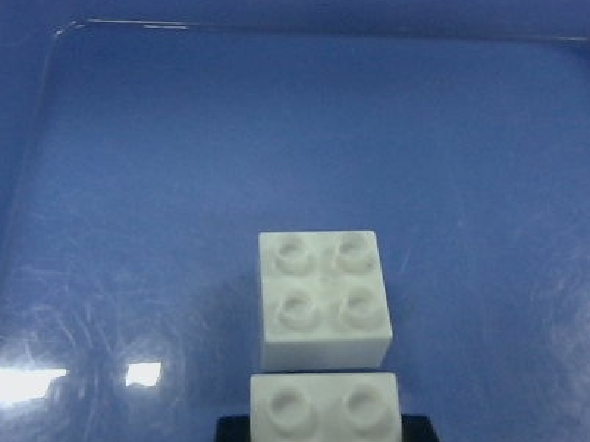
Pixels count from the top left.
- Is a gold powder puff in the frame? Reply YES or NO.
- NO.
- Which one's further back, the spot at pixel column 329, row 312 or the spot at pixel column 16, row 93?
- Probably the spot at pixel column 16, row 93.
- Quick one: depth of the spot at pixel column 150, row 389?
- About 18 centimeters.
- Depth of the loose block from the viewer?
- It's 18 centimeters away.
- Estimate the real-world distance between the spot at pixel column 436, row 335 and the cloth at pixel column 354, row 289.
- I can't tell, because I don't see any cloth.
